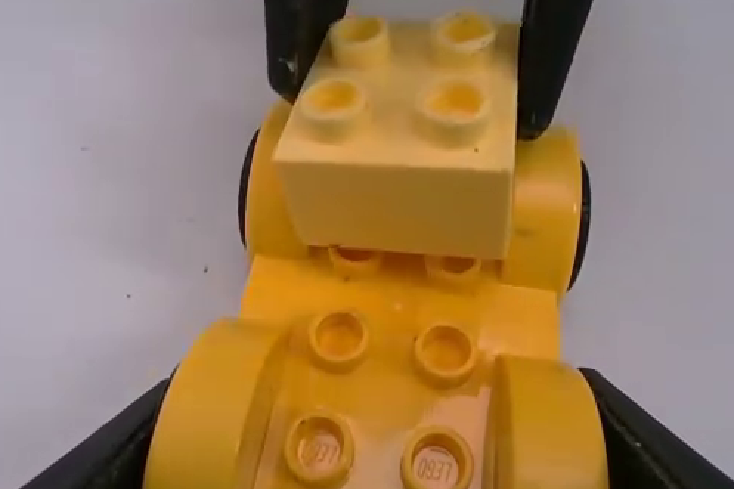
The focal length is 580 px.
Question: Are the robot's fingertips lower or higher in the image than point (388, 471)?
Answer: higher

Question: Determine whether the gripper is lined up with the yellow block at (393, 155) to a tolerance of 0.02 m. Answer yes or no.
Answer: no

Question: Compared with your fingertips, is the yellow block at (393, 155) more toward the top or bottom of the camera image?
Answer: top

